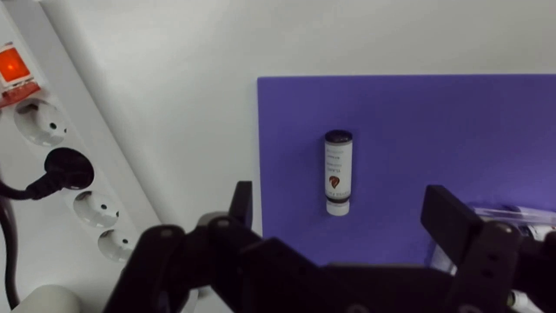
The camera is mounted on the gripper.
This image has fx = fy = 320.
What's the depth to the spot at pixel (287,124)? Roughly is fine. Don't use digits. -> two hundred eighty-eight millimetres
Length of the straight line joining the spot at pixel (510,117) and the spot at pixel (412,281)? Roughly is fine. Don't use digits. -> two hundred sixty-five millimetres
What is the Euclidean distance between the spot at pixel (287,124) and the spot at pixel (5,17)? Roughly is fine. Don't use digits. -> two hundred eighteen millimetres
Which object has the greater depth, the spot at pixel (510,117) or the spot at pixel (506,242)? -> the spot at pixel (510,117)
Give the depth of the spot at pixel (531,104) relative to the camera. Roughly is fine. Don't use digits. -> two hundred seventy-nine millimetres
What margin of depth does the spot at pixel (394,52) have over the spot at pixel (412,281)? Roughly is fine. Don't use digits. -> one hundred seventy-three millimetres
